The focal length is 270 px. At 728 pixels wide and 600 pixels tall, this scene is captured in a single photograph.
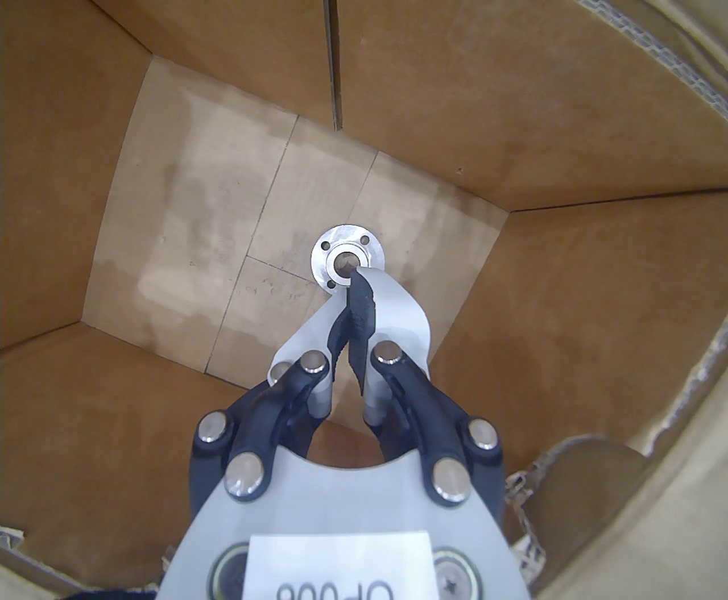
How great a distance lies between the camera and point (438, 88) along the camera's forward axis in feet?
0.330

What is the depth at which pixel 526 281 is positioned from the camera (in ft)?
0.513

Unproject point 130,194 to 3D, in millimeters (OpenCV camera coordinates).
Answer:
(-166, -73, 199)

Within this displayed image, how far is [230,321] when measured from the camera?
224mm

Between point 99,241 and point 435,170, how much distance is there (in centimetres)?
25.9

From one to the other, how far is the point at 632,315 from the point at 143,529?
22.9 centimetres

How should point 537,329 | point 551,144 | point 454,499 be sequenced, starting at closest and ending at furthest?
point 454,499, point 551,144, point 537,329

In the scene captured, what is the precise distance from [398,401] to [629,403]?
8.0 cm

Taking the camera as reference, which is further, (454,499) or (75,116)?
(75,116)

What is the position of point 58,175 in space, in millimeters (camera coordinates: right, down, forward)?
(-179, -71, 155)

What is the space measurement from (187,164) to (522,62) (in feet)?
0.695

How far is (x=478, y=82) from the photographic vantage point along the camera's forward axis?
0.088 metres

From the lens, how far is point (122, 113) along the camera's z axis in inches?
7.06

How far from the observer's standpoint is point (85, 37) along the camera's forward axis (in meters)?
0.131

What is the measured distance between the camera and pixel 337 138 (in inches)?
7.67

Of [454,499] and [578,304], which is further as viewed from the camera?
[578,304]

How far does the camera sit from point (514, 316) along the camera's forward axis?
15.6cm
